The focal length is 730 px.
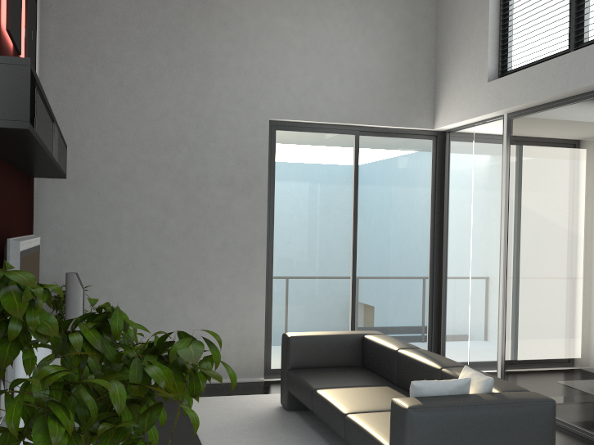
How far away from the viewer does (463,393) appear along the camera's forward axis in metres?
4.11

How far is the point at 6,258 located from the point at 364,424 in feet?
7.47

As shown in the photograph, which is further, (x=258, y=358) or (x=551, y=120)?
(x=258, y=358)

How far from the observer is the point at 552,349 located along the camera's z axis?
6011 mm

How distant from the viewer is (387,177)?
26.1 ft

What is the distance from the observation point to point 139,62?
714 centimetres

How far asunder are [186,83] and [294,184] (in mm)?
1509

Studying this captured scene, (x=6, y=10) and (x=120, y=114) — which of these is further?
(x=120, y=114)

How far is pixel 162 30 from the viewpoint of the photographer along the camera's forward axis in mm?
7200

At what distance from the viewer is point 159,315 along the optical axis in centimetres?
719

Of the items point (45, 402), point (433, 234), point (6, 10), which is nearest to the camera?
point (45, 402)

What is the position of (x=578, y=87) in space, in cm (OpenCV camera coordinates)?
(216, -104, 554)

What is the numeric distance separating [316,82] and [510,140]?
212cm

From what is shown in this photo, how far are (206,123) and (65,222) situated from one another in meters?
1.67

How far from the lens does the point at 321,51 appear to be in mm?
7630

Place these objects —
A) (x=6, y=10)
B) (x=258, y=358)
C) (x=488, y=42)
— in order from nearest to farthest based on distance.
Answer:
1. (x=6, y=10)
2. (x=488, y=42)
3. (x=258, y=358)

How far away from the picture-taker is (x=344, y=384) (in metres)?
5.55

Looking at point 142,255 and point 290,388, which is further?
point 142,255

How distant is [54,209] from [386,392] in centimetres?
365

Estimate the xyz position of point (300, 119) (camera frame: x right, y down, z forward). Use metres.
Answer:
(0.04, -1.08, 7.57)

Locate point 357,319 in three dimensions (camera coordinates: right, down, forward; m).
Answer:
(0.66, 1.06, 7.86)

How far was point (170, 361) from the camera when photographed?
127cm

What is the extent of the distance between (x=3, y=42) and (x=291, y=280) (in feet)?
12.9
